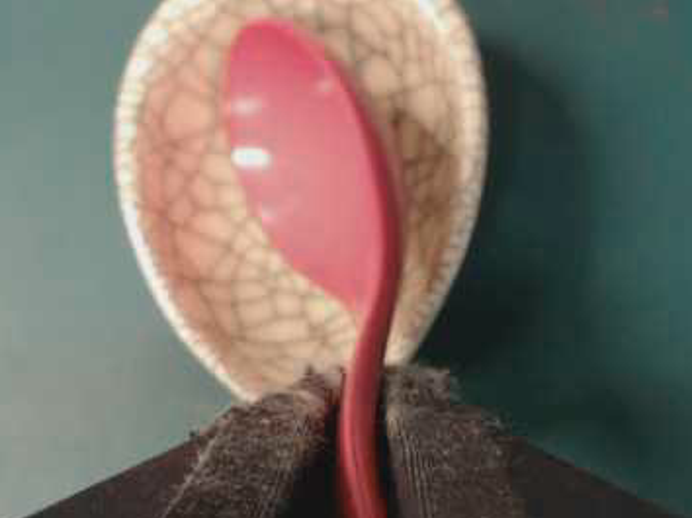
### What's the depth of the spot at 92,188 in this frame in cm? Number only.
25.3

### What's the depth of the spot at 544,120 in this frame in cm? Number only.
23.4

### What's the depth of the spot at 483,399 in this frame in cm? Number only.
21.6

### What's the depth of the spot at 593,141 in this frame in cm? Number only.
23.0

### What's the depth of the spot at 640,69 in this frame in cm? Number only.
23.4

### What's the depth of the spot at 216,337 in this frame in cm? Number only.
20.9

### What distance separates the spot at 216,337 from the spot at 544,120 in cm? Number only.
7.4

